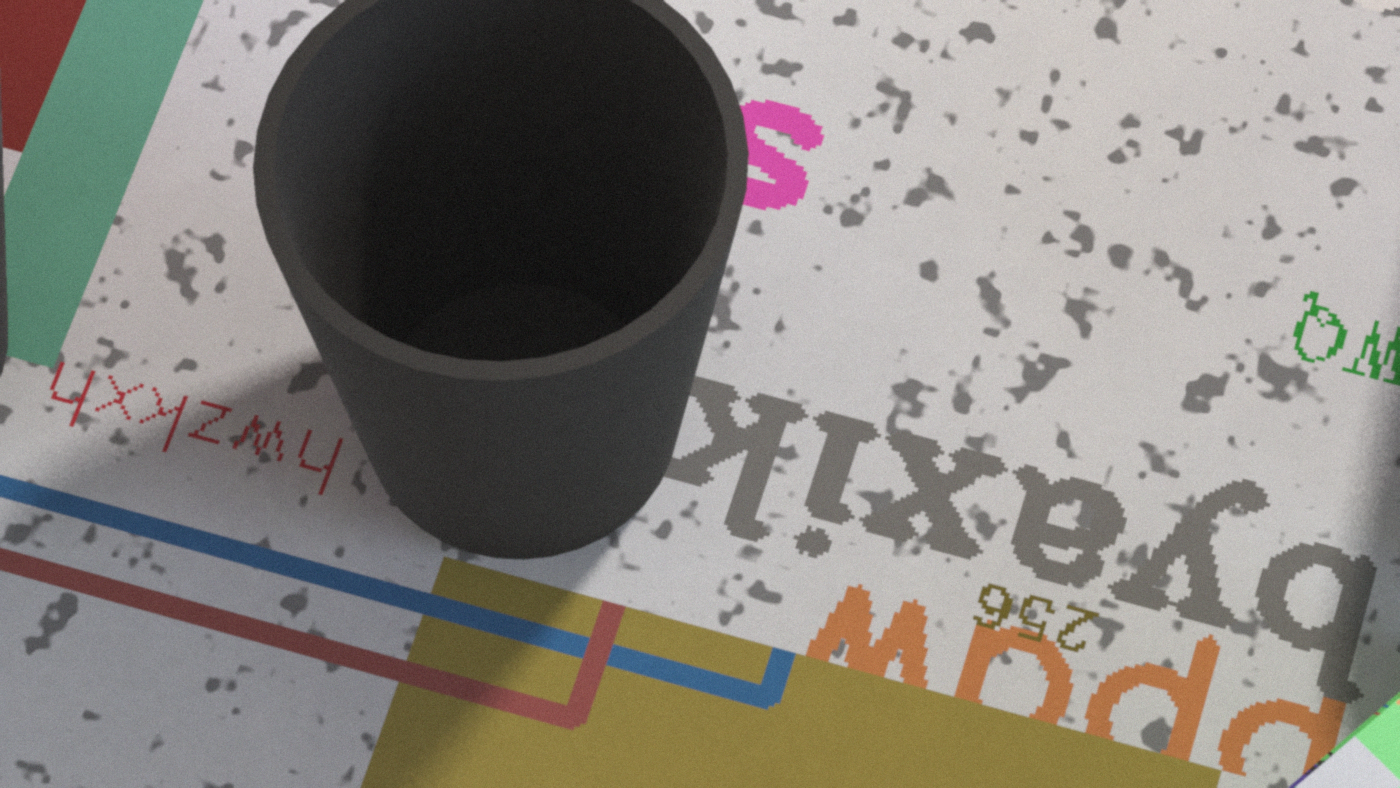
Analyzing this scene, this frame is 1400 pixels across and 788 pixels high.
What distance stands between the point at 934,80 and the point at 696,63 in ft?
0.329

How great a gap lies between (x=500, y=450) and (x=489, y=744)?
0.187ft

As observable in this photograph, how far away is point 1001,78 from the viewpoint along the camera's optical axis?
793mm

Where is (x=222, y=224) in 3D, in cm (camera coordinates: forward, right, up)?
(78.1, -7.7, 2.7)

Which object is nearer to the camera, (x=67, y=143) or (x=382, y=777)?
(x=382, y=777)

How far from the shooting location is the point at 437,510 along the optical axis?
2.426ft

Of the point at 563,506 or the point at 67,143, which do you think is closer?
the point at 563,506

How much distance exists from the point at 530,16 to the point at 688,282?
0.186 feet

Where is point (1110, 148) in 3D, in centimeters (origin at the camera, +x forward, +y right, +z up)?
(78.7, 6.6, 4.0)

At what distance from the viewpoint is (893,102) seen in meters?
0.791

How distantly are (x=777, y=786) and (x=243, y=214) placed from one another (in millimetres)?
131

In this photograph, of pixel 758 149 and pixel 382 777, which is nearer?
pixel 382 777

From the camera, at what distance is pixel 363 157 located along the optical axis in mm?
727

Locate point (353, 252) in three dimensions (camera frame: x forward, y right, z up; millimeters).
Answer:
(737, -52, 21)

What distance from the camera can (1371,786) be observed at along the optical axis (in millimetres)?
658

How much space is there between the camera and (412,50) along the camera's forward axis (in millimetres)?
717

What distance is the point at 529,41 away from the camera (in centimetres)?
72.1

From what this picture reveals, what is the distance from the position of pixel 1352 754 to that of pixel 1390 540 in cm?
9.9

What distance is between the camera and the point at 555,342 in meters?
0.766

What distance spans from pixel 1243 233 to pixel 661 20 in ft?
0.405

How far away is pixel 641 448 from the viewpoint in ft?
2.384
